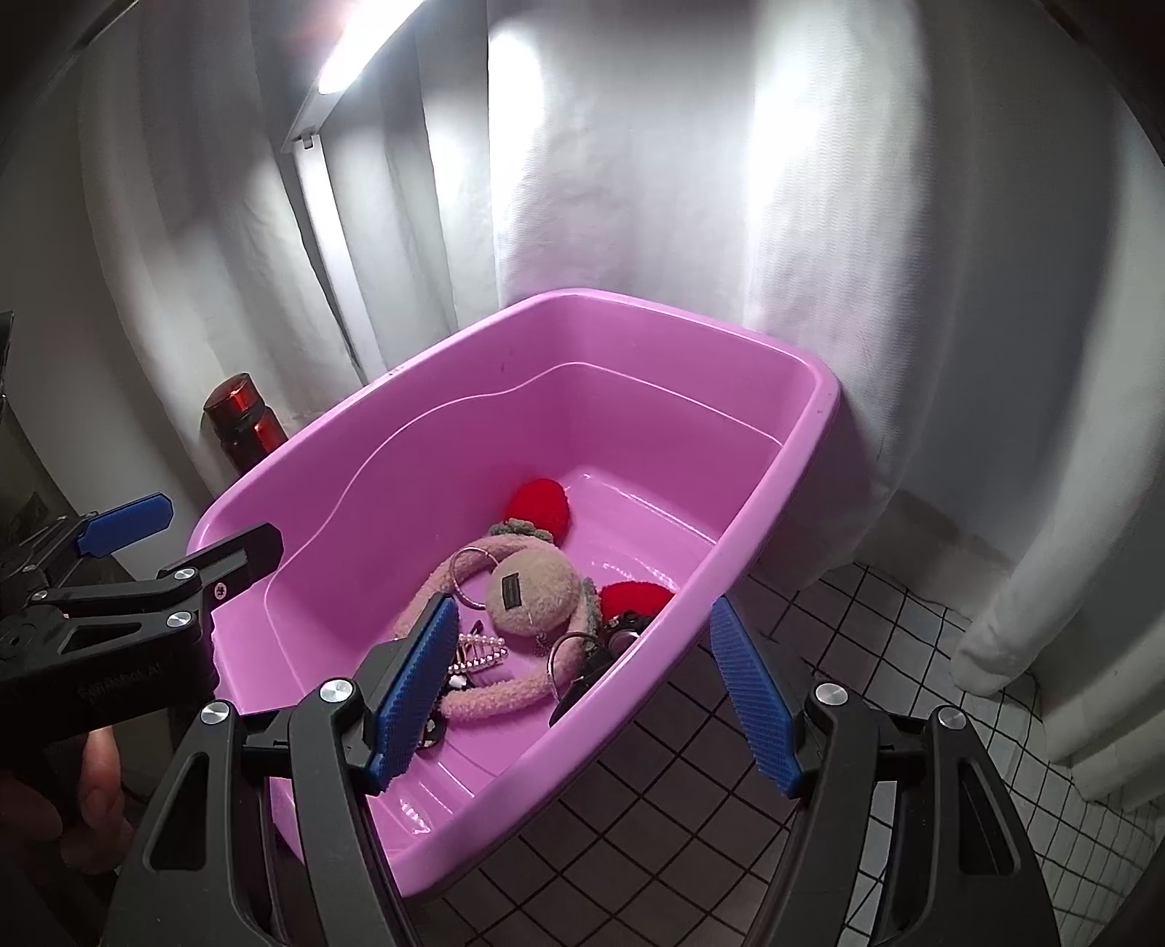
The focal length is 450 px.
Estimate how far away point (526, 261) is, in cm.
32.7
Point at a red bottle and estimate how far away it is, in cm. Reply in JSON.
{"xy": [248, 429], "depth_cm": 36.5}
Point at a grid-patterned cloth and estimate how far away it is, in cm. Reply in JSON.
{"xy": [661, 846], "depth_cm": 22.7}
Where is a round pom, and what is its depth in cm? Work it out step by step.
Pixel: (539, 501)
Edge pixels: (515, 493), (569, 519)
Apparent size = √((569 - 515)² + (519 - 493)²) = 60 px
Physical size ≈ 5.6 cm
Depth = focal length × physical size / apparent size = 450 × 5.6 / 60 = 42.0 cm
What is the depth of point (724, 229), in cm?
29.5
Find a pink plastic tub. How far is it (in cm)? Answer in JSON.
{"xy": [677, 429], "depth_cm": 36.0}
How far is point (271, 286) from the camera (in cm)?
36.2
